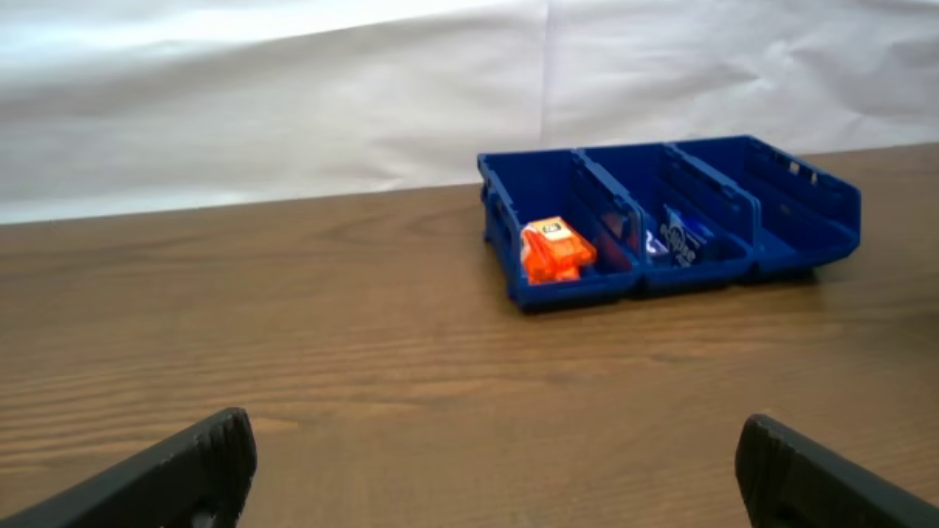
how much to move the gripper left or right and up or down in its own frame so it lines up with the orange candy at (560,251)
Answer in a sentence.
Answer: The alignment correction needed for the orange candy at (560,251) in the gripper frame is 4.2 cm right and 10.3 cm down.
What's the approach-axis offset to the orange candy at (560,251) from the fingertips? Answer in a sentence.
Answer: Along the gripper's pointing direction, the orange candy at (560,251) lies ahead of the fingertips by 30.1 cm.
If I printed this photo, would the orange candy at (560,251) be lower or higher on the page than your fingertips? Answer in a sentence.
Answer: In the photo, the orange candy at (560,251) appears higher than the fingertips.
